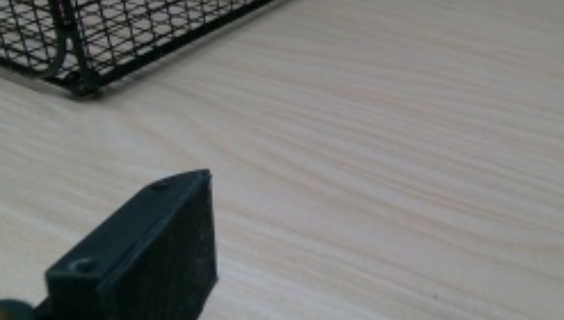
From the camera's viewpoint, the farther of pixel <133, 220> and pixel <26, 170> is pixel <26, 170>.
From the camera's viewpoint, the farther of pixel <412, 257> and pixel <133, 154> is pixel <133, 154>.
From the camera's viewpoint, the farther of pixel <160, 309> and pixel <508, 101> is pixel <508, 101>.
By my estimate, pixel <371, 259> is 167 mm from the camera.
